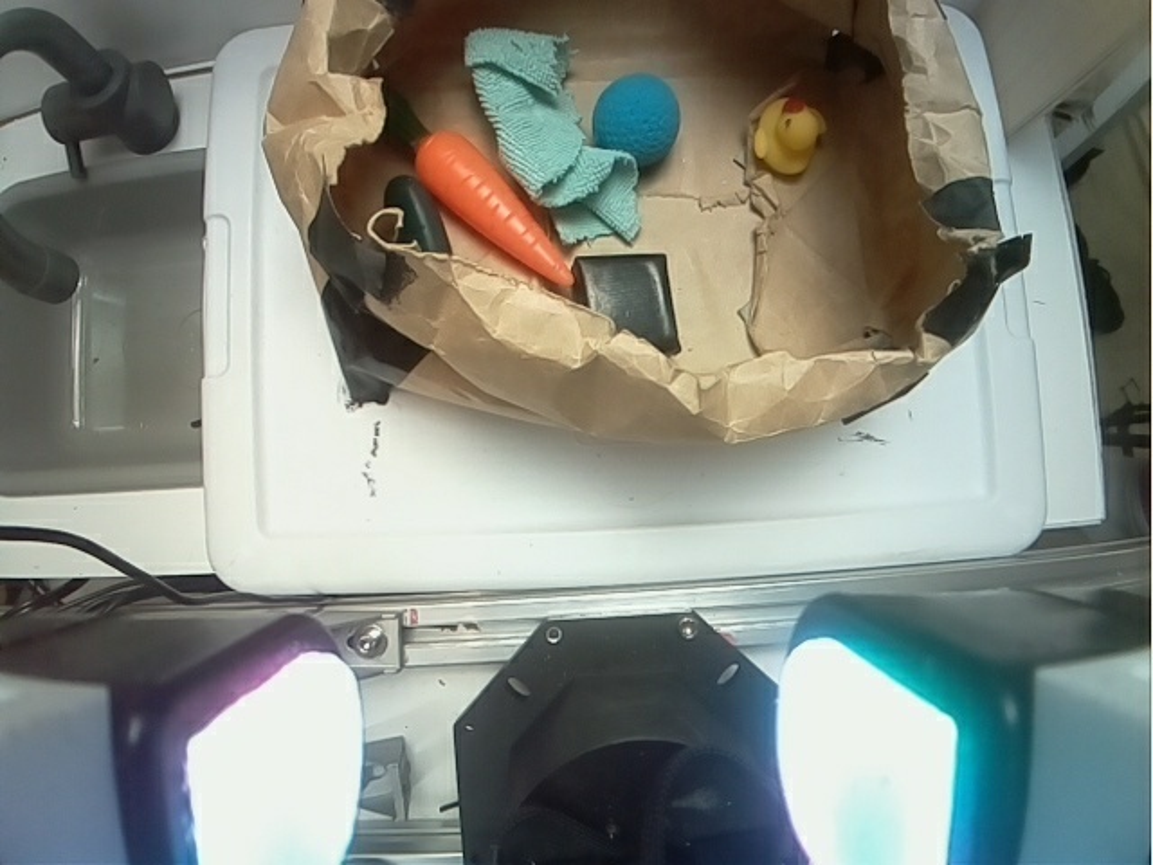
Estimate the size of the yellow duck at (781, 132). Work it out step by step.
Actual size: about 2.9 cm
Endpoints: (758, 121), (813, 148)
Size in pixels = sqrt((813 - 758)^2 + (148 - 121)^2) = 61 px
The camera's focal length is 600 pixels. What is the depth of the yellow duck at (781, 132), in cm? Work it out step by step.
Depth = focal length * actual size / size in pixels = 600 * 2.9 / 61 = 28.5 cm
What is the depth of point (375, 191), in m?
0.288
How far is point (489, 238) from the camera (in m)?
0.278
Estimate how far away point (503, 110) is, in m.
0.259
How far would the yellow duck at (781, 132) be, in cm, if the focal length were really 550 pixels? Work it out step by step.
Depth = focal length * actual size / size in pixels = 550 * 2.9 / 61 = 26.1 cm
